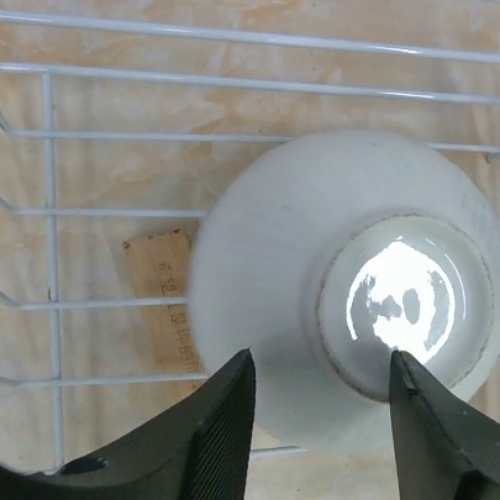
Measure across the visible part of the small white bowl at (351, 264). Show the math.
Real size ≈ 7.5 cm
Opposite edges: (243, 172), (417, 359)
Size in the image = √((417 - 243)² + (359 - 172)²) = 255 px
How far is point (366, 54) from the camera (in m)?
0.243
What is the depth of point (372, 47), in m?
0.235
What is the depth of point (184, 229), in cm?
22.2
